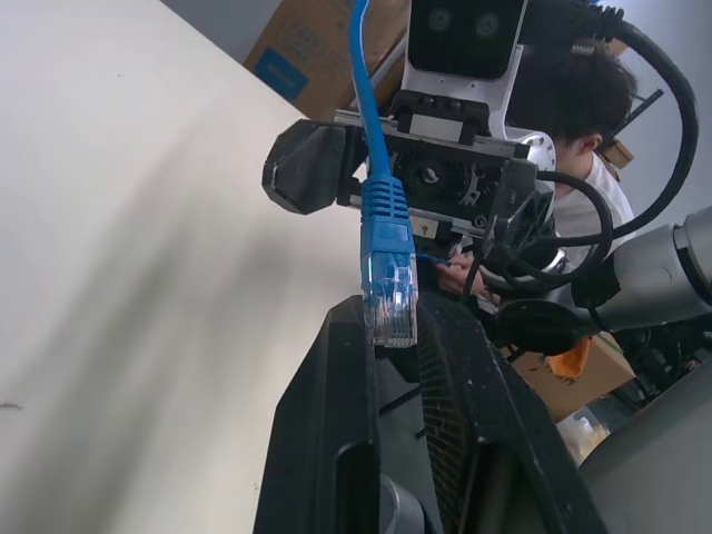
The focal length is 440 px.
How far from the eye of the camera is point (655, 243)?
300 millimetres

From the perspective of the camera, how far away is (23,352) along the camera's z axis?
0.175 metres

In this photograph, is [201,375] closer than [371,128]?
No

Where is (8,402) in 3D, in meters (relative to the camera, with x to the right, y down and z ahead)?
(-0.129, 0.050, 0.160)

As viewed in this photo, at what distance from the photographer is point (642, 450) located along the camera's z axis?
0.307m

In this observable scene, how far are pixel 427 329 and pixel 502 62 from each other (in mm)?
136

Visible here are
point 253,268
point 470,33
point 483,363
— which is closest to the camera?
point 483,363

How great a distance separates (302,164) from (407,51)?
0.244 ft

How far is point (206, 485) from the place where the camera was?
0.619 ft

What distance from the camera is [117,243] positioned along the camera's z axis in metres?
0.242

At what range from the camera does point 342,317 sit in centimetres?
8.7

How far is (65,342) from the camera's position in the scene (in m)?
0.188

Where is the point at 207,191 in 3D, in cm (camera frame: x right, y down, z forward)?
(-11.2, -5.8, 33.1)

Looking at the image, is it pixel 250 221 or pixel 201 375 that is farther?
pixel 250 221

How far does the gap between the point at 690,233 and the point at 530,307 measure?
4.46 inches

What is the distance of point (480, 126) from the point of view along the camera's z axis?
0.567ft

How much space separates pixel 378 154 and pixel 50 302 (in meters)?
0.167

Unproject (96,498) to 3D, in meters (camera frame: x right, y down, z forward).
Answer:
(-0.096, 0.085, 0.159)

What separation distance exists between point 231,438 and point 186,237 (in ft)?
0.442

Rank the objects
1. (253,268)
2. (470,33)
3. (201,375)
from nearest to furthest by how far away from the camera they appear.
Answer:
1. (470,33)
2. (201,375)
3. (253,268)

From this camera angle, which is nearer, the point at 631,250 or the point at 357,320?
the point at 357,320

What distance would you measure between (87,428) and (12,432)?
0.079 ft

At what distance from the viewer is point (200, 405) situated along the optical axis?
0.212m
